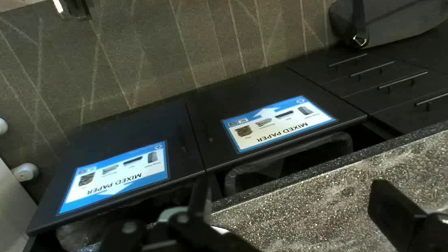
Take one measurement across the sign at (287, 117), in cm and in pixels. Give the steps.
Real span ≈ 26.8 cm
Endpoints: (230, 136), (319, 108)
Apparent span = √((319 − 230)² + (136 − 108)²) = 93 px
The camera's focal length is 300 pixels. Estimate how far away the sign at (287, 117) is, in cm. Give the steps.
Depth = focal length × real span / apparent span = 300 × 26.8 / 93 = 86.5 cm
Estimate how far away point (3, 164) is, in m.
1.234
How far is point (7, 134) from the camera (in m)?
1.247
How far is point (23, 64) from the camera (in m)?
1.136
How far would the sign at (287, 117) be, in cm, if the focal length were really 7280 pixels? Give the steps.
Depth = focal length × real span / apparent span = 7280 × 26.8 / 93 = 2097.9 cm
